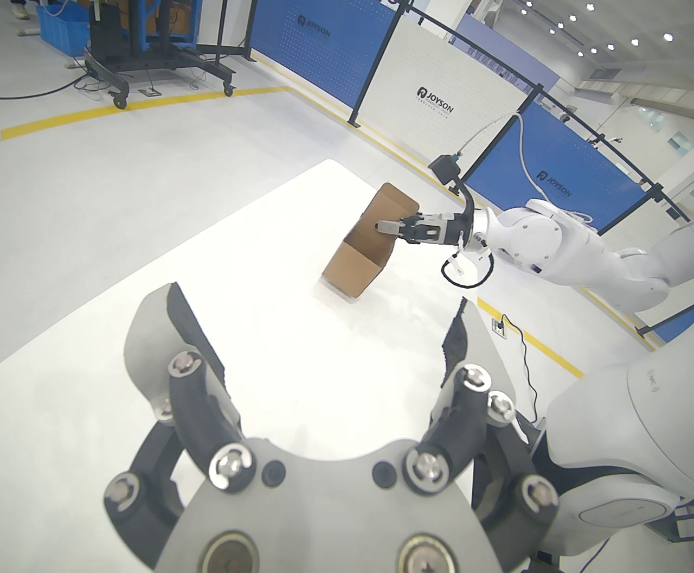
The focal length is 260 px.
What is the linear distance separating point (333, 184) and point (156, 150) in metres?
1.32

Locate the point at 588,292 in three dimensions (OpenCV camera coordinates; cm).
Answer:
(292.5, 1.3, 279.5)

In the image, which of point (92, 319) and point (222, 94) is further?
point (222, 94)

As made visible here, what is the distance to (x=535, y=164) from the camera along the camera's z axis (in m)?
2.46

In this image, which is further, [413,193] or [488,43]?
[488,43]

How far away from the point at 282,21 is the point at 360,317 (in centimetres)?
369.6

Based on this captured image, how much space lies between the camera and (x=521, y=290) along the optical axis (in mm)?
2188

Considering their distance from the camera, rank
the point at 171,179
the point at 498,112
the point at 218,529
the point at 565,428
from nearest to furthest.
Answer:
1. the point at 218,529
2. the point at 565,428
3. the point at 171,179
4. the point at 498,112

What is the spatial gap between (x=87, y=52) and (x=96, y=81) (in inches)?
8.00

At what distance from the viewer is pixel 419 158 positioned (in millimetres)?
2905

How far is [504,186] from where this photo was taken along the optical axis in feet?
8.85

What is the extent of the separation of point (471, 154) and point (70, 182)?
126.64 inches

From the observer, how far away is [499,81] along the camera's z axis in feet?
7.19

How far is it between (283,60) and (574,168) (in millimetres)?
3306

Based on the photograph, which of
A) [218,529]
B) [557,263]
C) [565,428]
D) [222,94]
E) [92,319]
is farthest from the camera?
[222,94]

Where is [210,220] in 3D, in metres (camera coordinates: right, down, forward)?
(-0.610, -0.358, 1.287)

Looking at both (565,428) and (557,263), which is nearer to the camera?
(557,263)

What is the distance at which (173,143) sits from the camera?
1517 millimetres

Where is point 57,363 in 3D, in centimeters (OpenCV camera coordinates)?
(-29.7, 7.7, 25.9)

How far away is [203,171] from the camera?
148.3 centimetres

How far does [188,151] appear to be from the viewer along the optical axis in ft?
5.02

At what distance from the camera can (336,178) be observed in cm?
76.1

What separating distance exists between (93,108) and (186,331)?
2219mm
